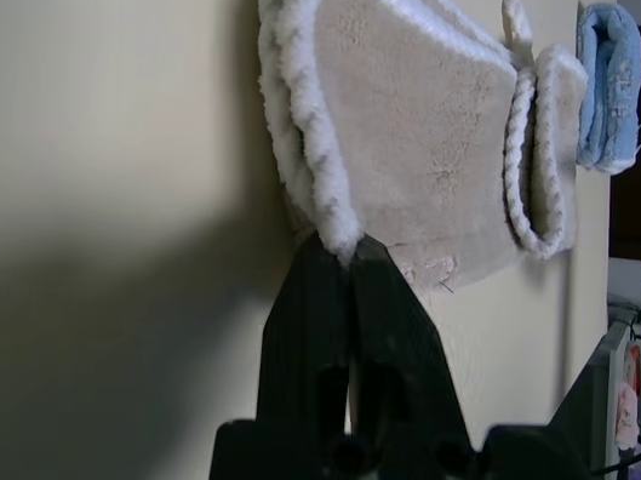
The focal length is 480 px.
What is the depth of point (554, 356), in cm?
48.0
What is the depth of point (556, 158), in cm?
26.7
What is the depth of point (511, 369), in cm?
36.1
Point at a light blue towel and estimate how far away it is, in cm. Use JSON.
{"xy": [610, 49], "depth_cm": 48.0}
